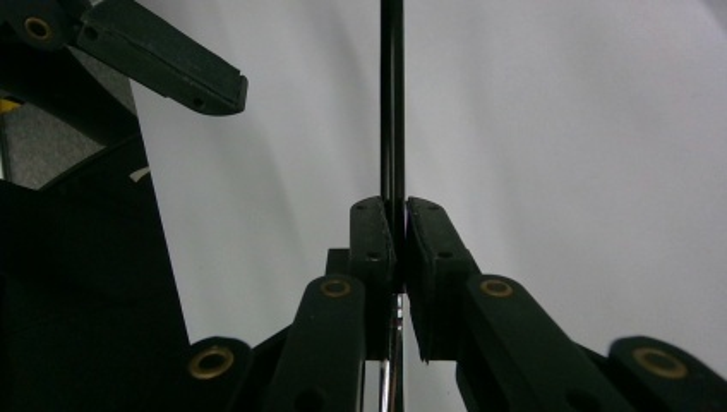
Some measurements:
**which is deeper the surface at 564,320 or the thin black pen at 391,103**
The surface at 564,320 lies farther out.

